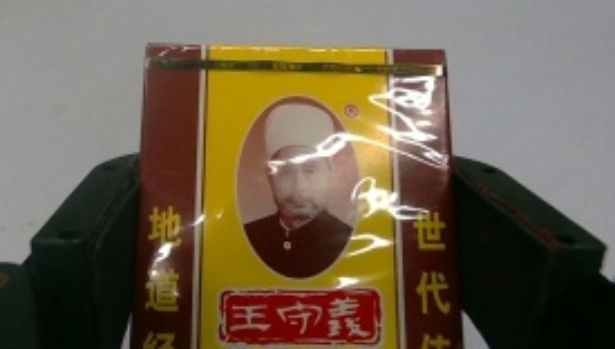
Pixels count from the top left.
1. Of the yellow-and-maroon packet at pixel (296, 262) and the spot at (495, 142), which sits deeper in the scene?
The spot at (495, 142).
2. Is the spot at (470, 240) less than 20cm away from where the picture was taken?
Yes.
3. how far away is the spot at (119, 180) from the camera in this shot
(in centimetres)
8.3cm.
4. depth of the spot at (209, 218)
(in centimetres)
8.5cm.
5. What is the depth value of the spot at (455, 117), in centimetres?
24.8cm.
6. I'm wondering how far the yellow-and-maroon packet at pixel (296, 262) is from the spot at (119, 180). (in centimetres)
3.4cm.
